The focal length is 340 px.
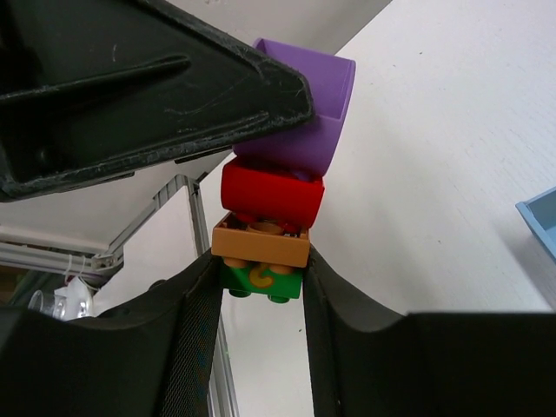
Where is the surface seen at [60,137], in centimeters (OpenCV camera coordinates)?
(-6.2, -2.1, 9.5)

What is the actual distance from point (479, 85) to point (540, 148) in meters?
0.089

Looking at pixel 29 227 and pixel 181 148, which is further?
pixel 29 227

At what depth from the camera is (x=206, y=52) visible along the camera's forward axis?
0.089 meters

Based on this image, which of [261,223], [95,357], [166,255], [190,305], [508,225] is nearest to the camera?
[95,357]

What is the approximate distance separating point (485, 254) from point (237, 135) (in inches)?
10.59

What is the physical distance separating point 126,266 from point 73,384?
2.383 feet

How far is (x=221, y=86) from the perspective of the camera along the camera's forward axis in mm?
90

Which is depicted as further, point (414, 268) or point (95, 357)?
point (414, 268)

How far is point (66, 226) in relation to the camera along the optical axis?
0.693m

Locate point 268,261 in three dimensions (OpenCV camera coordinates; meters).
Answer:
(-0.003, 0.017, 0.117)

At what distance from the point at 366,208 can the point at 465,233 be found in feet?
0.337

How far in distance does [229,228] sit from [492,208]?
0.863 ft

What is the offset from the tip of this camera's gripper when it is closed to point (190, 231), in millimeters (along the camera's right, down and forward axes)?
(-142, 14, 426)

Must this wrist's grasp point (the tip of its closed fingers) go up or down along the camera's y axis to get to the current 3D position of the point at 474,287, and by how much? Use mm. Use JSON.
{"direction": "down", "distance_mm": 45}

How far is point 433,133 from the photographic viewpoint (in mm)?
342

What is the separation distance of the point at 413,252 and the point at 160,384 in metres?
0.298

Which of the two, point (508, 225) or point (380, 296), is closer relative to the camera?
point (508, 225)

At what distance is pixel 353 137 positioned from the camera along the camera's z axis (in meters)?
0.409

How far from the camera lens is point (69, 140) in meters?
0.095

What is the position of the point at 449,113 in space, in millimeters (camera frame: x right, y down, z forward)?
(171, -100, 337)

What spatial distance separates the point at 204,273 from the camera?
10.8cm

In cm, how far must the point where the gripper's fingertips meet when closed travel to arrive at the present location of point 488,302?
21.8

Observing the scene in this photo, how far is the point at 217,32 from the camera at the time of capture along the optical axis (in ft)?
0.284

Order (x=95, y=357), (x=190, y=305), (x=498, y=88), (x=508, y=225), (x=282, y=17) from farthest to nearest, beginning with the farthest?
1. (x=282, y=17)
2. (x=498, y=88)
3. (x=508, y=225)
4. (x=190, y=305)
5. (x=95, y=357)

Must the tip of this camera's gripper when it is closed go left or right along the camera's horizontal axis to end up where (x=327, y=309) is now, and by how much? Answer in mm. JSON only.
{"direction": "right", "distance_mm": 18}

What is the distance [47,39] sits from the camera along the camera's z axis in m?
0.091
